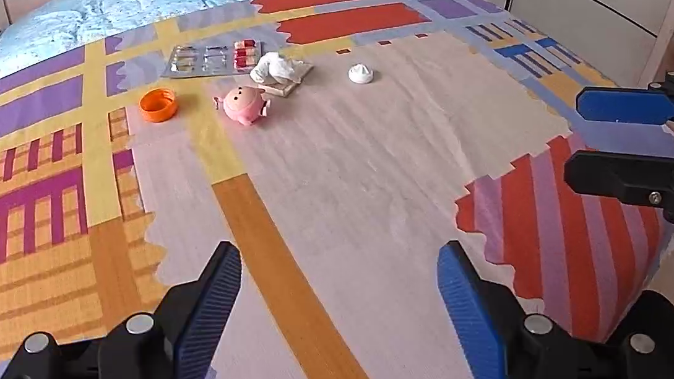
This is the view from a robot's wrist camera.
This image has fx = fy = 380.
(1) Which is nearer the right edge of the frame, the orange cap @ [159, 103] or the white cap @ [359, 72]?
Solution: The white cap.
(2) If the pink toy got shoved toward the white cap @ [359, 72], would it move to the right from the camera's view?
Solution: Yes.
(3) If the orange cap @ [159, 103] swapped spots with whatever lies at the centre of the frame, would the orange cap @ [159, 103] head left or right?
Solution: Right.
